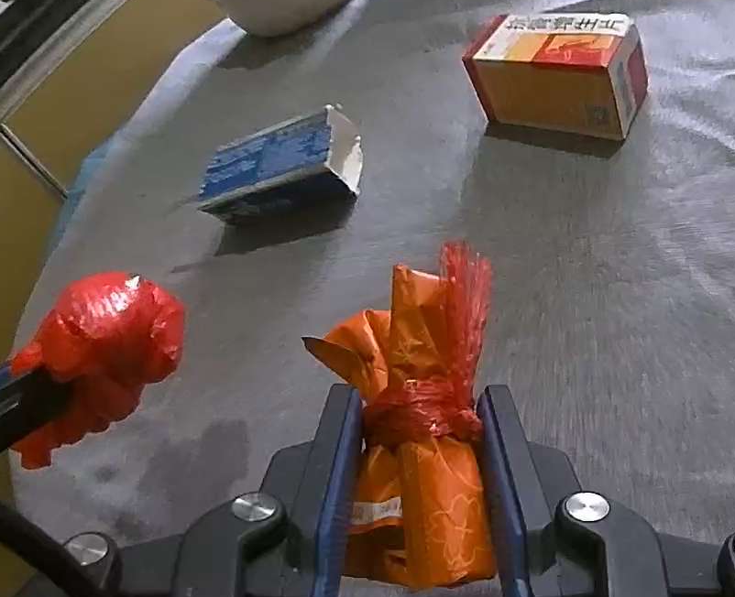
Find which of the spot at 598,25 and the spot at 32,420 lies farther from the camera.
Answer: The spot at 598,25.
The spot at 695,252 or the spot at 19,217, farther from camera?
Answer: The spot at 19,217.
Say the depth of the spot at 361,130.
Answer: Roughly 35.5 cm.
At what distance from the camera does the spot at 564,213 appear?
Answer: Roughly 24.5 cm.
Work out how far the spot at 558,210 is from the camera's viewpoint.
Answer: Roughly 24.8 cm.
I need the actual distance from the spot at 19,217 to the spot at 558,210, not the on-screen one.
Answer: Roughly 62.6 cm.
